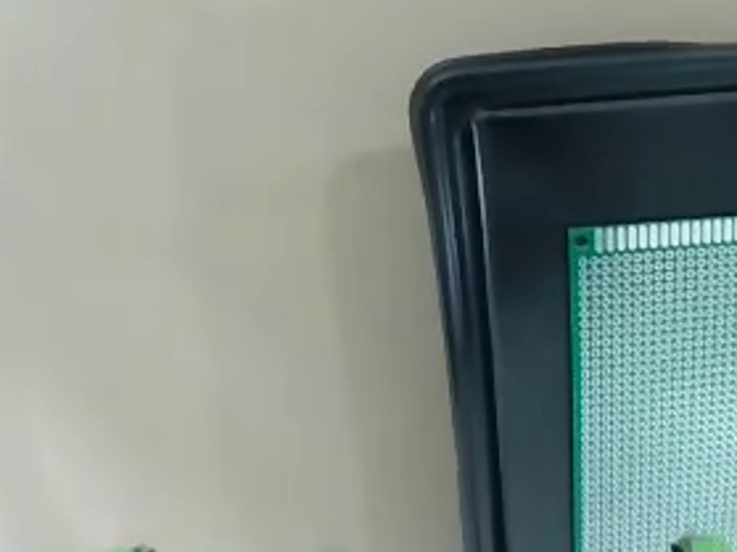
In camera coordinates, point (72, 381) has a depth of 22.7 cm.
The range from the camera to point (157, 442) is 23.2 cm.
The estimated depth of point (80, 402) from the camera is 22.9 cm.
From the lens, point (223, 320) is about 22.0 cm away.
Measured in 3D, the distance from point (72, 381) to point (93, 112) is 6.7 cm.
